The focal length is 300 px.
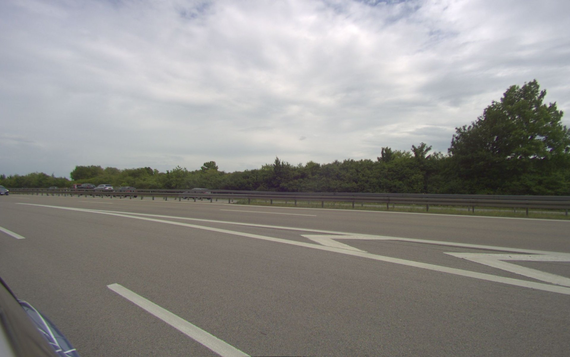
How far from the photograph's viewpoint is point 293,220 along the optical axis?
1173 cm

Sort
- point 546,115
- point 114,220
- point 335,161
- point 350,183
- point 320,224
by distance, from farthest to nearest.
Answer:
point 335,161 > point 350,183 > point 546,115 > point 114,220 > point 320,224

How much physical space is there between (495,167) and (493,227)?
25050 millimetres

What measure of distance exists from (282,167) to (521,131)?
2778 centimetres

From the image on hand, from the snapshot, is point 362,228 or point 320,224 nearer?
point 362,228

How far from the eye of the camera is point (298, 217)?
41.6 ft

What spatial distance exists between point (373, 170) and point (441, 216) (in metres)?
25.1

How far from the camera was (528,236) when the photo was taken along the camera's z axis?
7.88 m

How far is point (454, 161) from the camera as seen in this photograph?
111 ft

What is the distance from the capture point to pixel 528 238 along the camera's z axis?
24.6 ft

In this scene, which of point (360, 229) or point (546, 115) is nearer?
point (360, 229)

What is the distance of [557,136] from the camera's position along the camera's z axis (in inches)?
1080

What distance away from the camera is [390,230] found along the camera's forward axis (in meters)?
8.89

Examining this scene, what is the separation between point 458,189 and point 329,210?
68.0 ft

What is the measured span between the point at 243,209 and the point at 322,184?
2298 centimetres

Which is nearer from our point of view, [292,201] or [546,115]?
[292,201]

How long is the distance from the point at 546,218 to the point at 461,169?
2073 centimetres

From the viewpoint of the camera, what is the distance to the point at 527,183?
2746 centimetres

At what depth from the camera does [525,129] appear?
28.5m

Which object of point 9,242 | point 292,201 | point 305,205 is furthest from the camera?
point 305,205

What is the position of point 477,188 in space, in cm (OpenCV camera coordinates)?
(2019, 110, 3043)

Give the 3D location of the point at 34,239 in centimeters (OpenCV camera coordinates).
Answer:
(-669, 164, 805)

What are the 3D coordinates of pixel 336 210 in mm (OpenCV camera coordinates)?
(3180, 1822, 16817)
